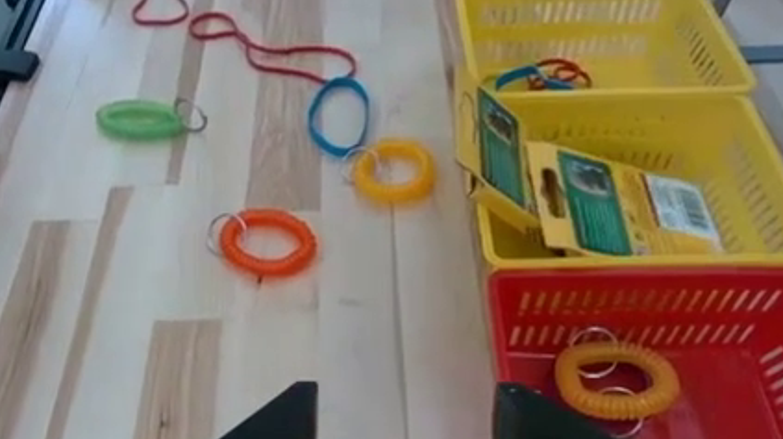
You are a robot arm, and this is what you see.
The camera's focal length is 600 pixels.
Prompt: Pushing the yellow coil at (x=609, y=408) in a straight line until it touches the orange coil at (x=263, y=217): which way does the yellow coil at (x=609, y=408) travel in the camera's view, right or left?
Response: left

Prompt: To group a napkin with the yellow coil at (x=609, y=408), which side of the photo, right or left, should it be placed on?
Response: right

